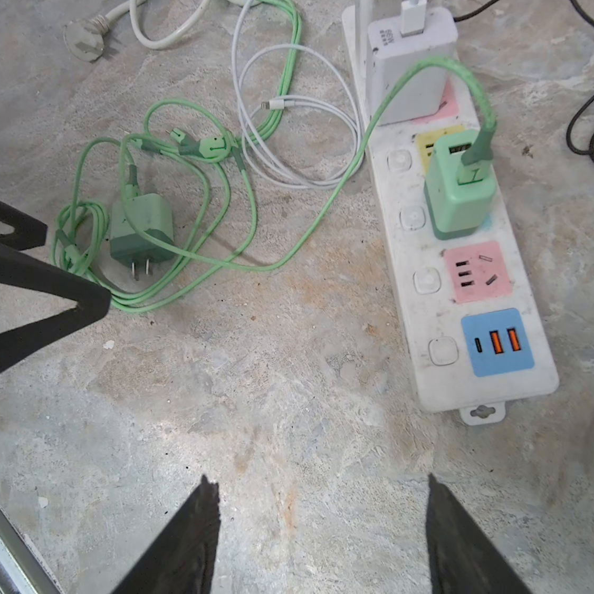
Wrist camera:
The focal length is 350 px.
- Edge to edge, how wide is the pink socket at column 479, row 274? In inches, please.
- around 1.3 in
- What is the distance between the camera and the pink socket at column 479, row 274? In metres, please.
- around 0.221 m
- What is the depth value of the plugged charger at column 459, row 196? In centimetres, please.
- around 18.7 cm
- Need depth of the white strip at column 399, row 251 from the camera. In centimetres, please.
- around 23.3 cm
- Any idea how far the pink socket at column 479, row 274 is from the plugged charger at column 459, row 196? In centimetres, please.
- around 5.6 cm
